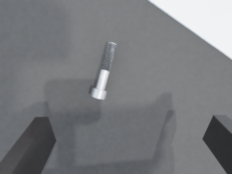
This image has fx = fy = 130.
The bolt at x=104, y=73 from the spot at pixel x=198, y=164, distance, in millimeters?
140 millimeters
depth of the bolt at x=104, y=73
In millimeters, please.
103 millimeters
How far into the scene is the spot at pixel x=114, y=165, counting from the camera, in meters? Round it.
0.12 meters
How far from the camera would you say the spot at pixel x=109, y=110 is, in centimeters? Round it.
12 centimeters
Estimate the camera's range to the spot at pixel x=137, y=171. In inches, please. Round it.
5 inches
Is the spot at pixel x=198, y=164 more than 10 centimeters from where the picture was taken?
yes
